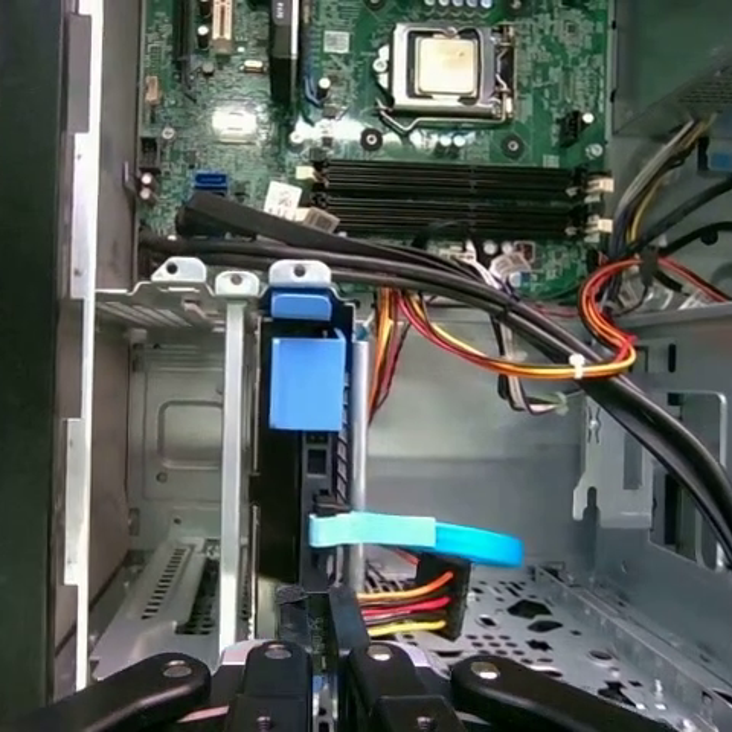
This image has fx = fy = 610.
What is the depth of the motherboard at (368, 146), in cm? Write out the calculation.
Physical size ~ 24.3 cm
Edge pixels: (141, 145), (606, 149)
Size in the image = sqrt((606 - 141)**2 + (149 - 145)**2) = 465 px
Depth = focal length * physical size / size in the image = 610 * 24.3 / 465 = 31.9 cm
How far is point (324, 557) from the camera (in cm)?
17.7
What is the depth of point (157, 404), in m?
0.323
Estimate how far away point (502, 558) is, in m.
0.170
